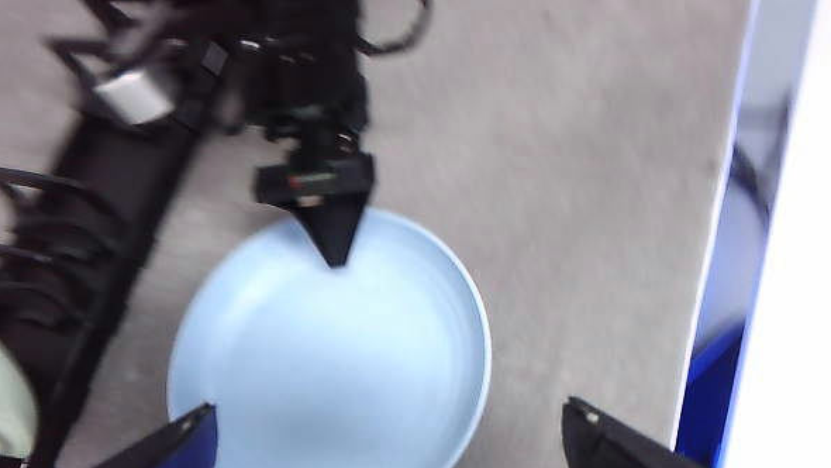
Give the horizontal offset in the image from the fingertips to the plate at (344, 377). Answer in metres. Left 0.029 m.
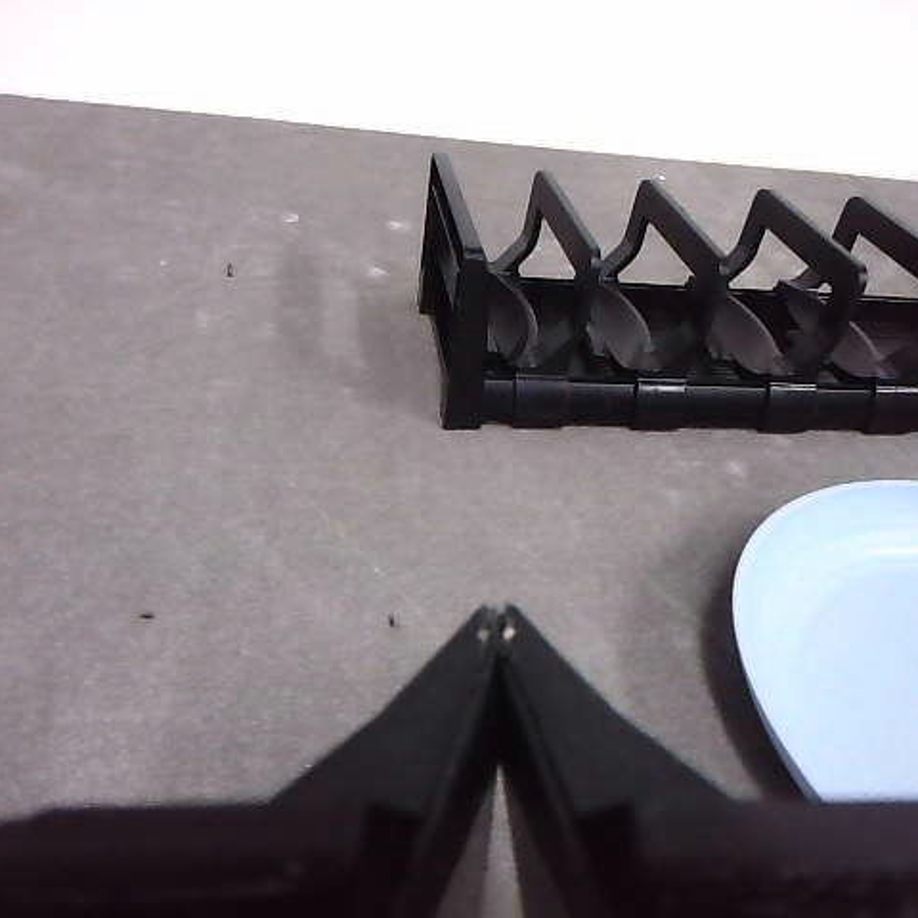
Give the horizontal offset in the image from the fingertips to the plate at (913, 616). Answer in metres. Right 0.143 m.
